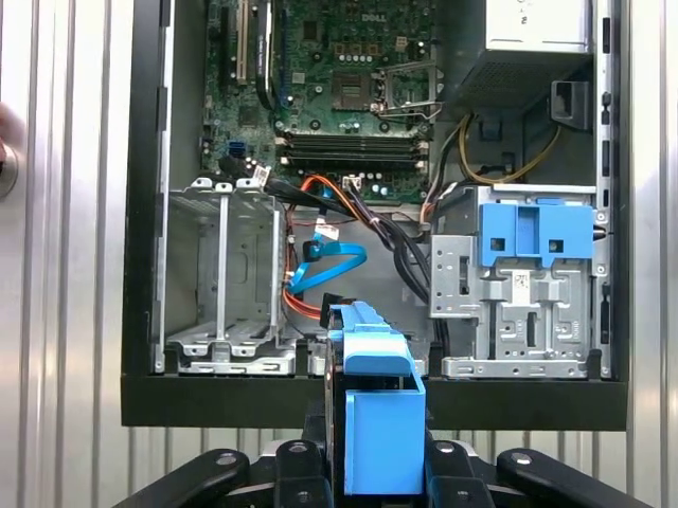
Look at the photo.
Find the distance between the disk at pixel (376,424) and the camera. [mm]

109 millimetres

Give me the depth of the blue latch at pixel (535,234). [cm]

30.4 centimetres

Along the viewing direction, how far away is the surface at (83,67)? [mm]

468 millimetres

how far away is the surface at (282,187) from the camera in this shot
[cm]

38.1 centimetres

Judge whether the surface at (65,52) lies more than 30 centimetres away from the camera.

yep

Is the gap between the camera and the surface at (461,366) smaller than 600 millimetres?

yep

